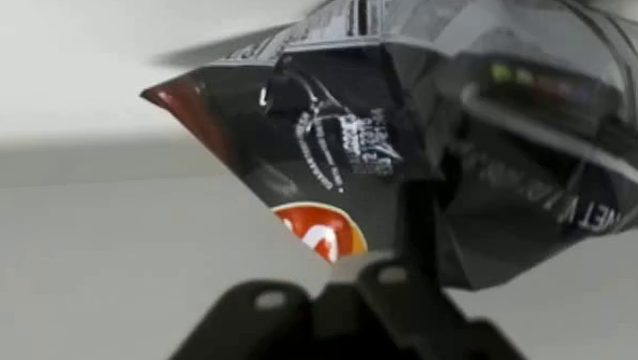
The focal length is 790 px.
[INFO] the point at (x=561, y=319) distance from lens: 0.384 meters
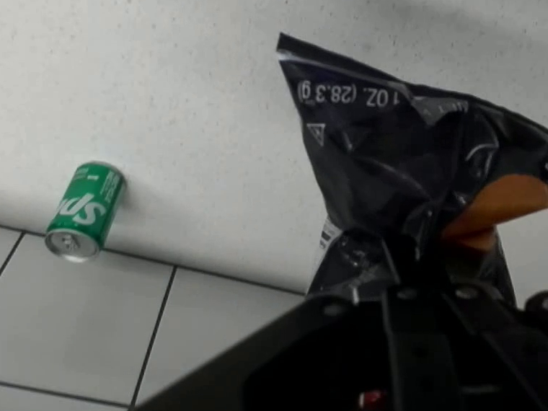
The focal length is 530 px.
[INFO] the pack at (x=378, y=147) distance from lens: 0.146 meters
